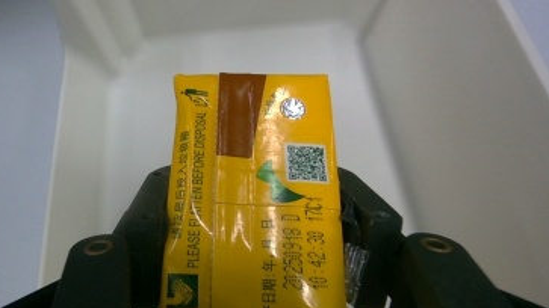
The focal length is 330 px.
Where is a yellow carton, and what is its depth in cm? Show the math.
Location: (253, 287)
Edges: (168, 206), (339, 208)
Size in pixels = √((339 - 168)² + (208 - 206)²) = 171 px
Real size ≈ 4.2 cm
Depth = focal length · real size / size in pixels = 330 · 4.2 / 171 = 8.1 cm
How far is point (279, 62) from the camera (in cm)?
21.9
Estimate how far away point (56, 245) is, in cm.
15.4
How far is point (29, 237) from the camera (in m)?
0.18
